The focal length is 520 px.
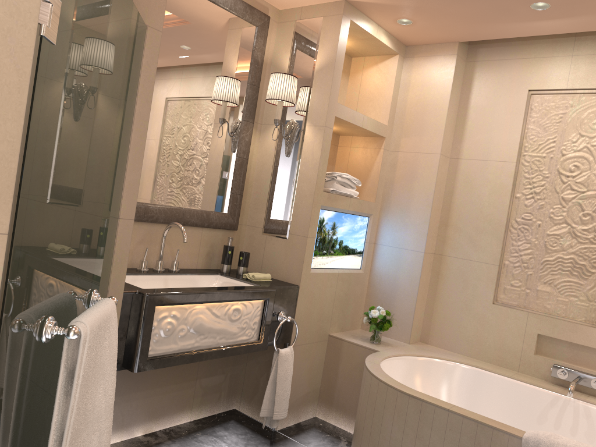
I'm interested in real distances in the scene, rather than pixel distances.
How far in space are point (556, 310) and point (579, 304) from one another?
0.13 meters

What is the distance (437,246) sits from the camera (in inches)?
135

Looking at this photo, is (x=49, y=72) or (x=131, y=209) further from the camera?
(x=49, y=72)

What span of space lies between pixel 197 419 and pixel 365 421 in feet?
3.29

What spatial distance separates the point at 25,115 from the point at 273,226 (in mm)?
2242

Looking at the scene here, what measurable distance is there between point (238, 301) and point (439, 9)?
193 cm

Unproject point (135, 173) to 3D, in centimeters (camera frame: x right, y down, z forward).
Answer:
(-54, -17, 172)

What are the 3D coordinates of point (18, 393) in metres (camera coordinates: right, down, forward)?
(-1.09, 0.66, 2.01)

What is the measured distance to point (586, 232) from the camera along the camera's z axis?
2914 mm

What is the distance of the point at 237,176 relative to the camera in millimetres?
3093

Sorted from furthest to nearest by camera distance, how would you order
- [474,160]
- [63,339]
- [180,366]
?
[474,160] → [180,366] → [63,339]

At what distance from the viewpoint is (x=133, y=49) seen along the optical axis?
2.47 m

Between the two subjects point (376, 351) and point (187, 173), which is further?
point (376, 351)

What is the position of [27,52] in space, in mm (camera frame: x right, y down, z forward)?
(-461, -291, 880)

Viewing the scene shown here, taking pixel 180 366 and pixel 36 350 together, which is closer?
pixel 36 350

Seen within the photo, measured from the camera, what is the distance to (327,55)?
2964 millimetres

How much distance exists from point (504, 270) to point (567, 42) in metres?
1.40

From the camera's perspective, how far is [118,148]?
2.30 m

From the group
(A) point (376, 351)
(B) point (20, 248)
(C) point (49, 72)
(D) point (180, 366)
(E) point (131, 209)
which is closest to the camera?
(E) point (131, 209)

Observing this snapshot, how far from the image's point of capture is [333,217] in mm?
3158

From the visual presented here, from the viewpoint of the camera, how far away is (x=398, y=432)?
2.37 meters

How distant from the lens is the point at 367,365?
2701 millimetres

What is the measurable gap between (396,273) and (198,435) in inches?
62.2
